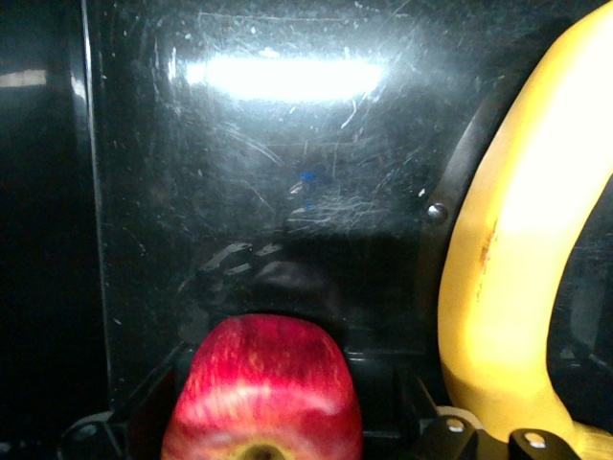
Scanning the photo from top to bottom, which of the red apple or the banana would you reach last? the red apple
If the arm must grab whichever item is horizontally nearer the left edge of the image, which does it take, the banana or the red apple? the red apple
If this photo were turned upside down, would the red apple show up to the left or right of the banana? right
